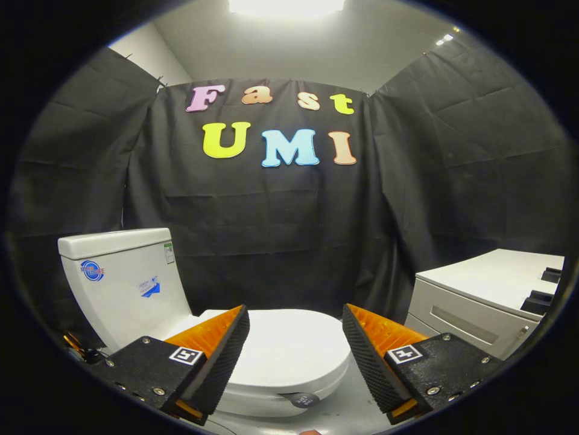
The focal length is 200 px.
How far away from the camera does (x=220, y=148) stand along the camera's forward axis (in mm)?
1232

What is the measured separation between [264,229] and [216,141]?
781mm

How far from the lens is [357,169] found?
53.41 inches

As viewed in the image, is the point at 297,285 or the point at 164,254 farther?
the point at 297,285

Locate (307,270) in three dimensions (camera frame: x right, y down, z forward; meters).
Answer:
(0.111, 0.386, 1.218)

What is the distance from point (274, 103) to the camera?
1381 millimetres

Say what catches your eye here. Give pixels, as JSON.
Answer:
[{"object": "white cabinet", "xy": [481, 299]}, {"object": "white ceramic tank", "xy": [125, 284]}, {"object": "closed white lid", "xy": [288, 347]}]

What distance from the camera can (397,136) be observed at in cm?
107.4

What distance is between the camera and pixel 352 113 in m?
1.45

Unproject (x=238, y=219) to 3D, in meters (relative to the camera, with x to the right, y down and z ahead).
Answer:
(-0.311, 0.013, 1.179)

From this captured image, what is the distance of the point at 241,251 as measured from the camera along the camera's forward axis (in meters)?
1.15

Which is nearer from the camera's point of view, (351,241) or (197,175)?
(197,175)

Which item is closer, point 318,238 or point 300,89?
point 318,238

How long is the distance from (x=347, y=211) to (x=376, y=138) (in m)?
0.70

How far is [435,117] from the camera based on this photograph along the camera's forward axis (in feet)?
2.38

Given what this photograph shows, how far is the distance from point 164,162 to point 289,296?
4.243ft

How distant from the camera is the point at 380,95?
1.21 meters

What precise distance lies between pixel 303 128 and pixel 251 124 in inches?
15.49
